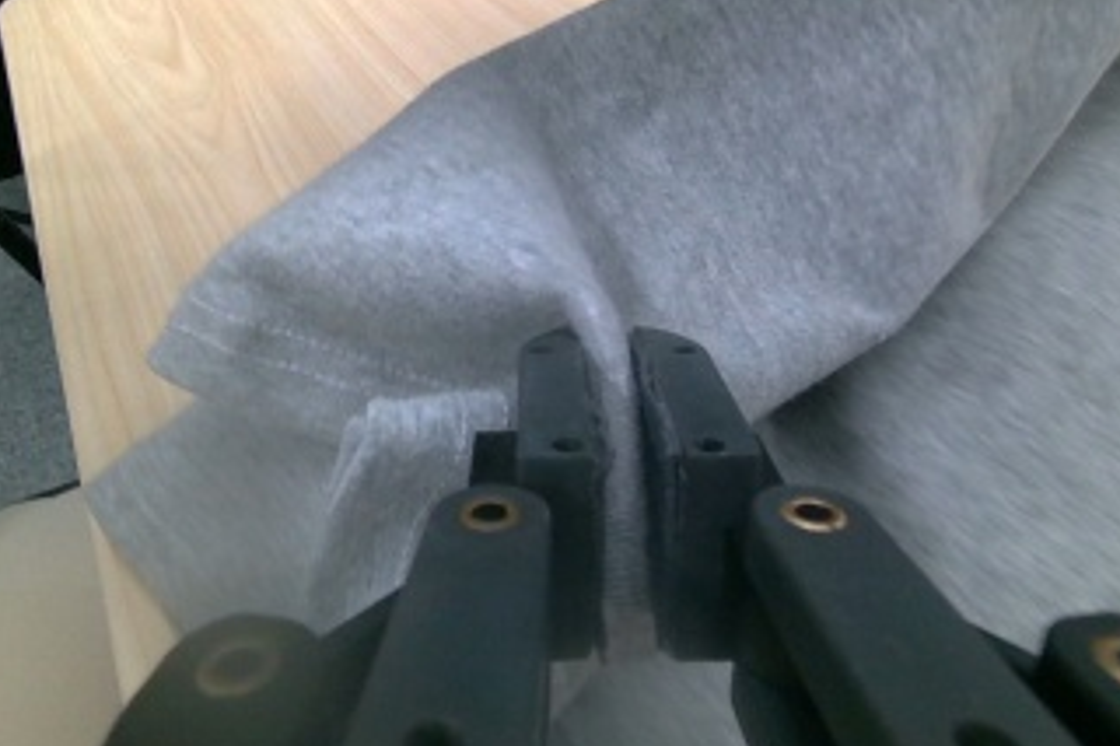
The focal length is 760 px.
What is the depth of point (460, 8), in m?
0.30
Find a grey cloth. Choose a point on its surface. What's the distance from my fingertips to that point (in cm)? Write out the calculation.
Where the fingertips would meet: pixel (601, 390), depth ≈ 11.2 cm
Grey cloth: pixel (719, 166), depth ≈ 15.9 cm
Forward = object depth − fingertip depth = 15.9 − 11.2 = 4.7 cm
Right of the fingertips ≈ 2.8 cm
Down from the fingertips ≈ -4.4 cm
Total distance = √(forward² + right² + down²) = √(4.7² + 2.8² + (-4.4)²) = 7.0 cm
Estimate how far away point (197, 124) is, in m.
0.29
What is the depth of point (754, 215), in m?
0.16
